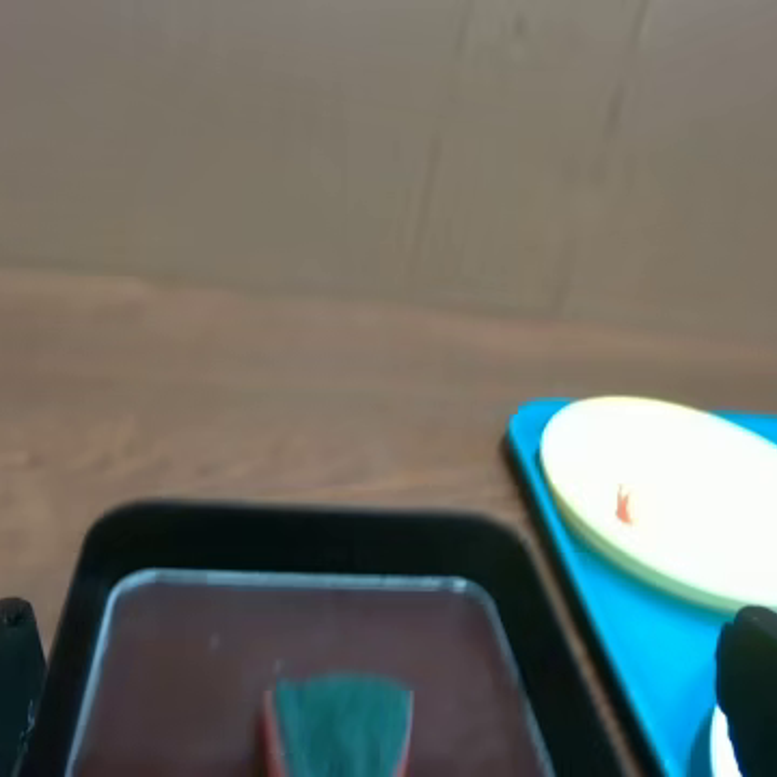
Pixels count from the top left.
How close are the fingertips to the sponge, distance-wise in millimetres? Reply in plain English.
Answer: roughly 163 millimetres
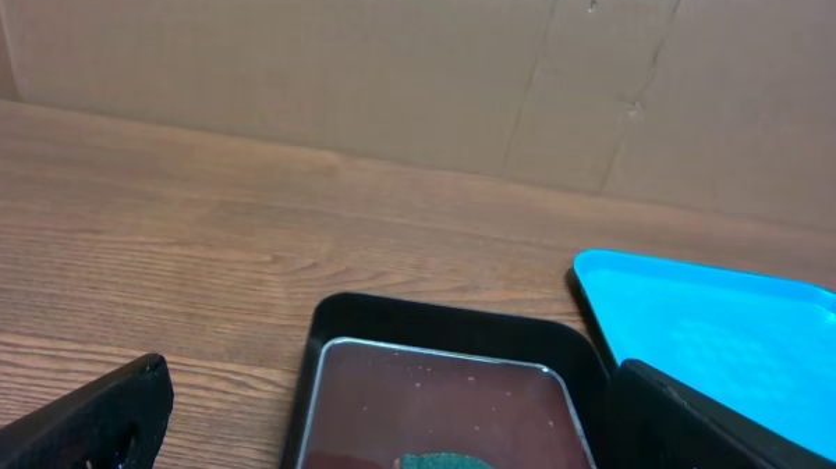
How close are the fingertips to the pale blue plate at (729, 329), distance-wise in millimetres? Reply in plain English.
Answer: roughly 442 millimetres
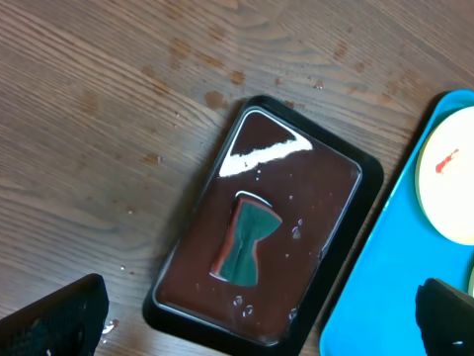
How close are the fingertips to the turquoise tray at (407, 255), distance-wise in millimetres? Reply in plain English.
Answer: roughly 398 millimetres
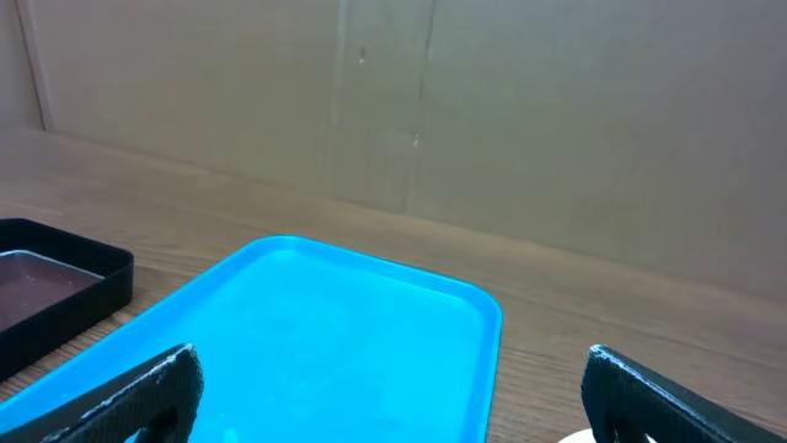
How close are the fingertips to the tray at (346, 340), distance-wise in millimetres? Reply in plain English.
Answer: roughly 284 millimetres
